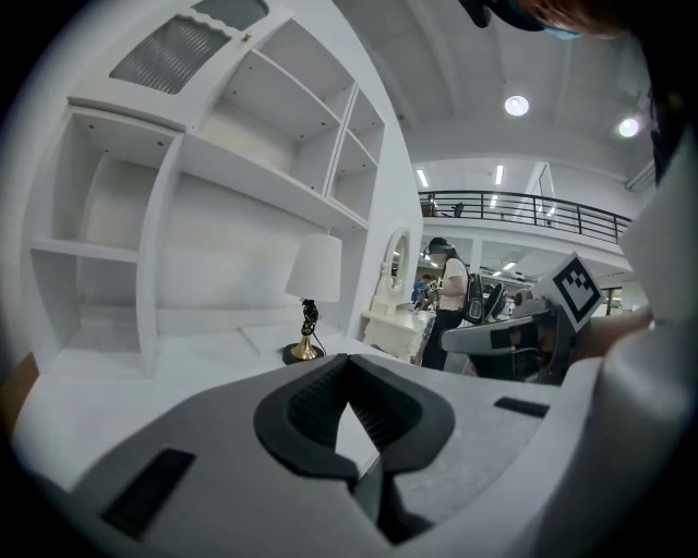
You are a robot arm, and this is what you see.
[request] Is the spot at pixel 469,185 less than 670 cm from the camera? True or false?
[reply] true
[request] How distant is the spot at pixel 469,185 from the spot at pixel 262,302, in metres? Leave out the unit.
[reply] 5.109
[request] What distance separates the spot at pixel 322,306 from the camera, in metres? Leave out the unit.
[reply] 0.835
